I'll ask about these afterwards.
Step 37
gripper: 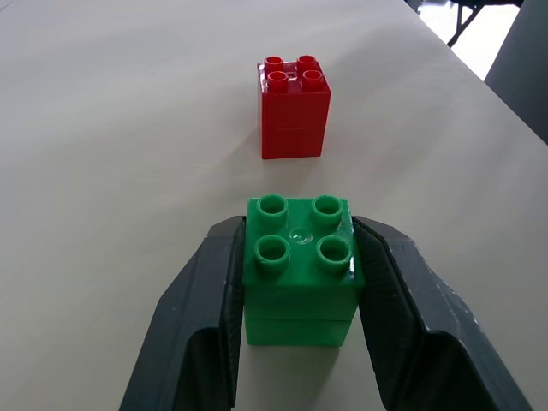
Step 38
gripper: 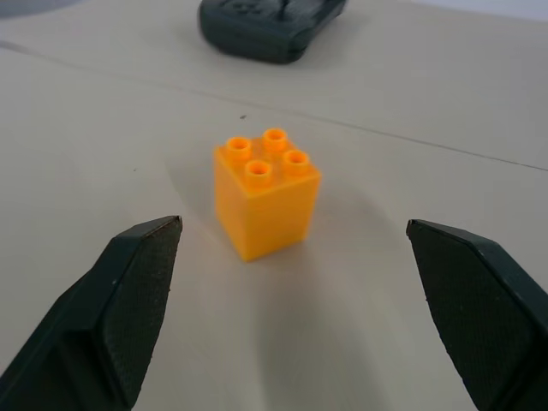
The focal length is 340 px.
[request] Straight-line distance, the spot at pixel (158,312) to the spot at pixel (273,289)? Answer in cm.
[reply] about 5.9 cm
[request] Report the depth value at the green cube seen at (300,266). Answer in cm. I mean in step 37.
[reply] about 8.2 cm
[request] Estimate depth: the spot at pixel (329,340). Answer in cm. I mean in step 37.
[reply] about 10.4 cm
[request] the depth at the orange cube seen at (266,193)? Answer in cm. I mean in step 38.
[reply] about 12.6 cm
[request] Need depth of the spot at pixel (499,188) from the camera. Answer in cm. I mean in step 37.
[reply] about 15.5 cm
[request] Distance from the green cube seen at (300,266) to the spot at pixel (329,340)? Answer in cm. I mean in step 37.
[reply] about 3.6 cm
